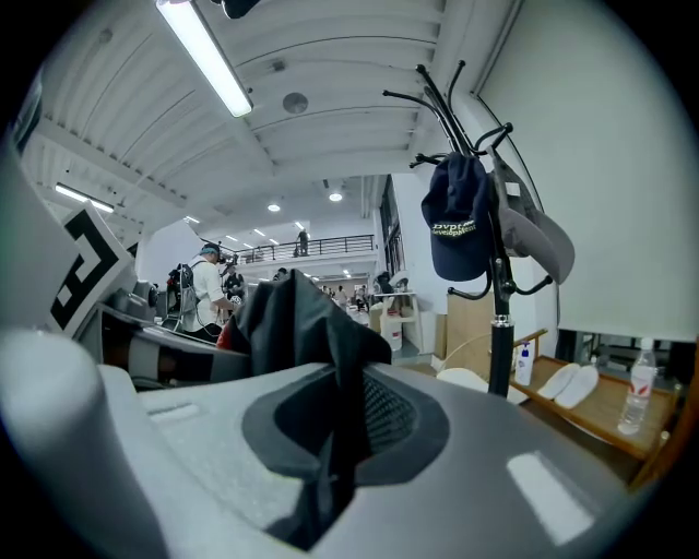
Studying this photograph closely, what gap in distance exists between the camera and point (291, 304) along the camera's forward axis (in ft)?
0.384

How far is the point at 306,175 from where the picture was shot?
1972mm

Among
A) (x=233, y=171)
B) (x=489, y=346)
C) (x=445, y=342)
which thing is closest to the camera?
(x=489, y=346)

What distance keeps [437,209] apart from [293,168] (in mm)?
2329

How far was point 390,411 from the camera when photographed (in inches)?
2.67

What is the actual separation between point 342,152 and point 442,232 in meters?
2.262

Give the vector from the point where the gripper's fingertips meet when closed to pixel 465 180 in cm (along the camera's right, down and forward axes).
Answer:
(23.0, -24.5, 14.7)

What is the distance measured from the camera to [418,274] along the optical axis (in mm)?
2373

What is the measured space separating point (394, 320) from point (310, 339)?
206.1cm

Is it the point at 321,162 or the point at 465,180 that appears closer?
the point at 465,180

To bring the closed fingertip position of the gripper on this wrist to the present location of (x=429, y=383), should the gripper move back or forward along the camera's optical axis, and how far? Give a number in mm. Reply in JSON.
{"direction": "back", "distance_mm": 37}

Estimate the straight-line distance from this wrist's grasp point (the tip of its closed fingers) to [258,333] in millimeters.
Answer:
65

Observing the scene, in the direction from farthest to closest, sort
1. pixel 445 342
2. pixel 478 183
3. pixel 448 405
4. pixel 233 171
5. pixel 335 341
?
pixel 233 171, pixel 445 342, pixel 478 183, pixel 335 341, pixel 448 405

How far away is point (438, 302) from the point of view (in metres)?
1.779

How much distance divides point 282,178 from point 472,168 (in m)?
2.385

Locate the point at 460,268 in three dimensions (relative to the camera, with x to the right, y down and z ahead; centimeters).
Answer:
(21.6, -2.2, 29.1)

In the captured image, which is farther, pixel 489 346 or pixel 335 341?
pixel 489 346

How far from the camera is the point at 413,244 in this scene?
2.516m

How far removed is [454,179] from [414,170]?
7.631 ft

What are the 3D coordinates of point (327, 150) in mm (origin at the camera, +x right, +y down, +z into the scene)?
(-310, -1676, 1801)

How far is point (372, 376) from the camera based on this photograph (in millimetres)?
84

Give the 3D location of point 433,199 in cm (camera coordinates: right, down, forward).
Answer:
(17.5, -17.1, 31.0)

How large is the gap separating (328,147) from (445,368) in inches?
115.44

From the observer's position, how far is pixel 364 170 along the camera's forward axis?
6.455 ft

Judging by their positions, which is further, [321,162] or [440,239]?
[321,162]

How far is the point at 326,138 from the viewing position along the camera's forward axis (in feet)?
5.305

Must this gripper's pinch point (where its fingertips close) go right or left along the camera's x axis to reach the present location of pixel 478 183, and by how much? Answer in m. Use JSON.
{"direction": "right", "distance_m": 0.257}
